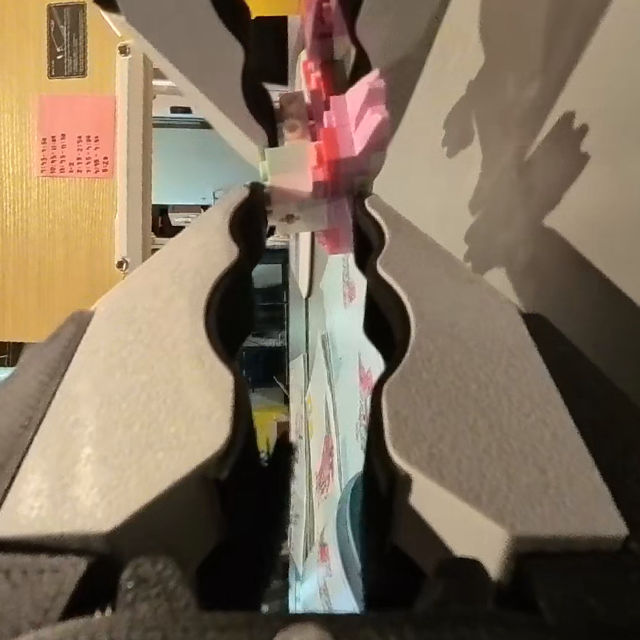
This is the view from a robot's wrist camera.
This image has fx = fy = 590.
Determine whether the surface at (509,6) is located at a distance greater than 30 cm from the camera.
no
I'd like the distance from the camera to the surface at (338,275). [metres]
0.401 m.
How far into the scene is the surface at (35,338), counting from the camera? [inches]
It's roughly 22.1 in from the lens.
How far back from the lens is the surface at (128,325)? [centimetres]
About 9.2 cm.
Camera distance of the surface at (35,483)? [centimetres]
Looks like 7.1 cm.
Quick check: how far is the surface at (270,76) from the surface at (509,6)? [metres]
That's roughly 1.706 m.
